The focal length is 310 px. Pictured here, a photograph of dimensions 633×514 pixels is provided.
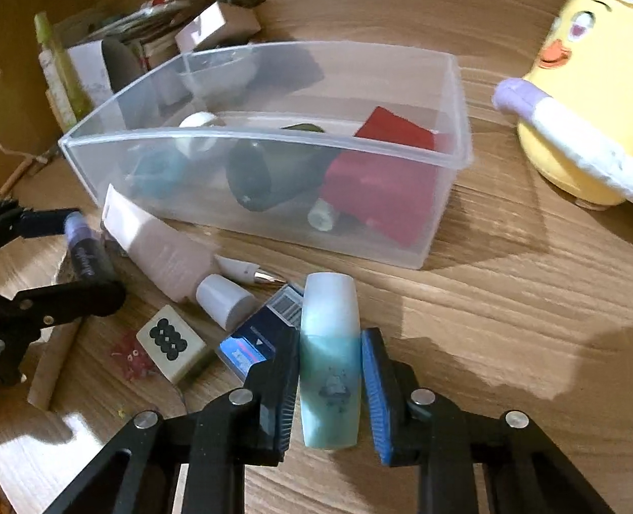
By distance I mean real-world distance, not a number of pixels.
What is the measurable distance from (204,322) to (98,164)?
0.133 m

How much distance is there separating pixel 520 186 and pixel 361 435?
0.201 meters

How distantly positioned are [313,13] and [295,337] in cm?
33.7

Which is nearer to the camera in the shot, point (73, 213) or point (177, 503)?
point (177, 503)

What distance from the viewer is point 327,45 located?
20.8 cm

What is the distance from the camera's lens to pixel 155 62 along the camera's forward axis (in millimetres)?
275

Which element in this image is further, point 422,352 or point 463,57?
point 463,57

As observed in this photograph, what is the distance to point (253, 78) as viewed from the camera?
0.819 feet

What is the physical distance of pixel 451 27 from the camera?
0.224 meters

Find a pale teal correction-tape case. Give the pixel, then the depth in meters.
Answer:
(329, 356), 0.110 meters

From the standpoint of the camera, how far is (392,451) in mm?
62

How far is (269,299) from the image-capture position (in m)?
0.146

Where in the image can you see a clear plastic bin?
(455, 164)

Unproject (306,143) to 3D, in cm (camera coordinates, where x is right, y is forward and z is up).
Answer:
(-0.4, 11.3, 4.3)

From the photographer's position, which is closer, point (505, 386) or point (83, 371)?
point (505, 386)

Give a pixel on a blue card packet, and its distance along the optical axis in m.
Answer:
(253, 340), 0.133 m

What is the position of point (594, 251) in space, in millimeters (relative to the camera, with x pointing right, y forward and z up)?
(190, 151, 5)

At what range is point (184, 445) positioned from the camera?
62 mm

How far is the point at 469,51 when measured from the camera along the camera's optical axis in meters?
0.235

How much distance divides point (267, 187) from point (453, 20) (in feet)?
0.861
